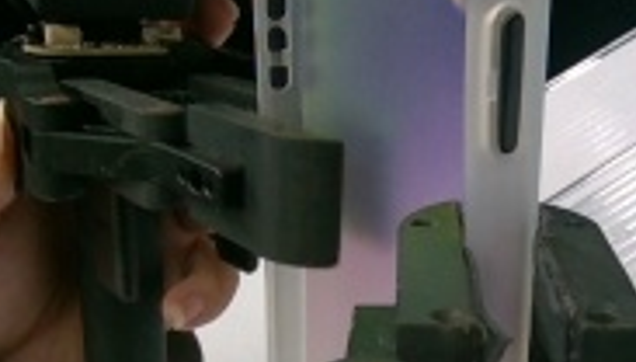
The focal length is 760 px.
So how far away from us is the spot at pixel (168, 154) in this picture? No need to be exact. Say it as you would aloud. fifteen centimetres
So how far away from us is the spot at pixel (8, 120) in this picture? No need to be exact. Say it as you would aloud. eighteen centimetres
So how far away from us is the spot at pixel (224, 8) in this picture? No need to be exact. Say it as you would aloud. twenty-three centimetres
So how far away from us is the spot at pixel (46, 186) in this picture? No need to be exact. Say it as you would aloud. seventeen centimetres
So how far away from us is the spot at pixel (523, 297) in this picture? No need to be exact. Say it as you would aloud. eight centimetres
So how far away from us is the spot at pixel (192, 64) in this picture? No need to be exact. Say it as you would aloud. twenty-one centimetres
